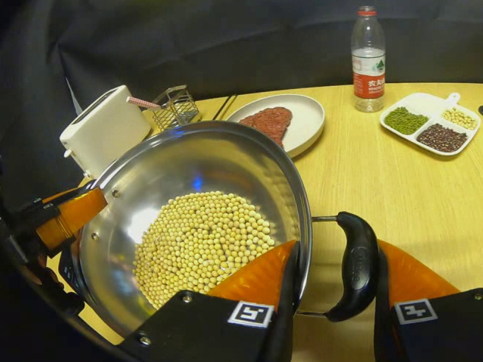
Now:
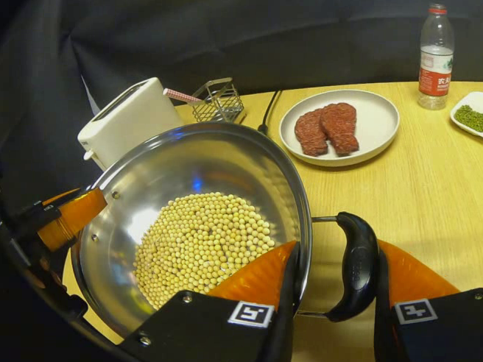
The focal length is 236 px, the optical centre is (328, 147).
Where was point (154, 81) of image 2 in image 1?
[123, 88]
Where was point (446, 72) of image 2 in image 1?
[377, 74]
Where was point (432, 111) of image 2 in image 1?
[367, 113]
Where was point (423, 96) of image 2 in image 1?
[358, 98]
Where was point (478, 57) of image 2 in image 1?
[427, 58]
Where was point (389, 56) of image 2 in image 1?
[334, 60]
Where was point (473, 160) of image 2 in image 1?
[394, 163]
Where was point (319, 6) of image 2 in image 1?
[266, 15]
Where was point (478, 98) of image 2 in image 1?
[417, 99]
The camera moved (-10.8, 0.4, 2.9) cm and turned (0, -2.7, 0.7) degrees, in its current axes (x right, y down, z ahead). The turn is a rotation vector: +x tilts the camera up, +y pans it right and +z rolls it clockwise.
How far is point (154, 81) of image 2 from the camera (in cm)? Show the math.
Same point in image 1: (123, 88)
Lens distortion: too large to triangulate
Depth ≈ 38.8 cm
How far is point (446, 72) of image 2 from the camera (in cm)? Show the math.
Same point in image 1: (377, 74)
Lens distortion: too large to triangulate
Depth ≈ 37.2 cm
